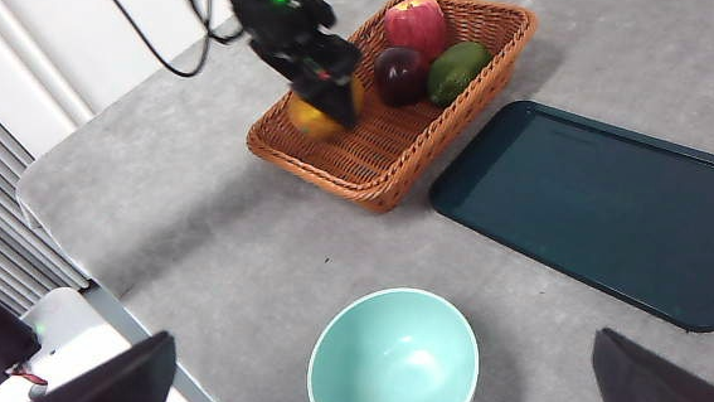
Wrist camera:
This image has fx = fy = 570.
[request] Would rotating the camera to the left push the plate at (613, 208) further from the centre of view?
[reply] yes
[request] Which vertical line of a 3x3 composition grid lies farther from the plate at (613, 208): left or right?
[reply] left
